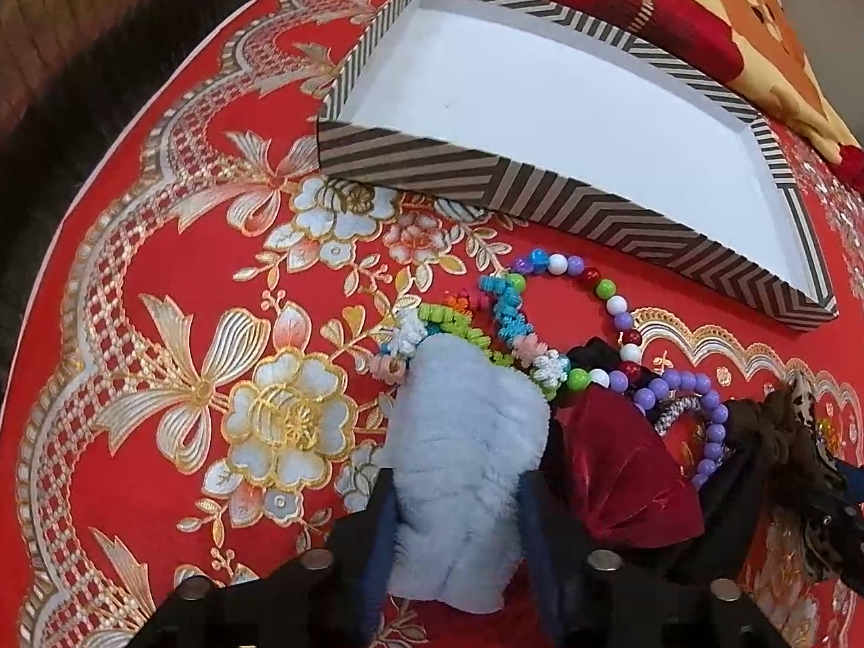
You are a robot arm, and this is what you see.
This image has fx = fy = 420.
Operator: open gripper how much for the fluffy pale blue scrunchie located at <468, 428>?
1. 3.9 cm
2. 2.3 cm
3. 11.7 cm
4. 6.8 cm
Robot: 1. 3.9 cm
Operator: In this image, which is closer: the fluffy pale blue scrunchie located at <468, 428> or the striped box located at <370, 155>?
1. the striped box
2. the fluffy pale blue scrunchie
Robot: 2. the fluffy pale blue scrunchie
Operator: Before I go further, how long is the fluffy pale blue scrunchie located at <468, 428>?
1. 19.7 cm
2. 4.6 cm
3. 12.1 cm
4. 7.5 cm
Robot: 4. 7.5 cm
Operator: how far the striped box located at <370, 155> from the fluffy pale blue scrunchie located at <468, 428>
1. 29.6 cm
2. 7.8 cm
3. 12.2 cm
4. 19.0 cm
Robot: 3. 12.2 cm
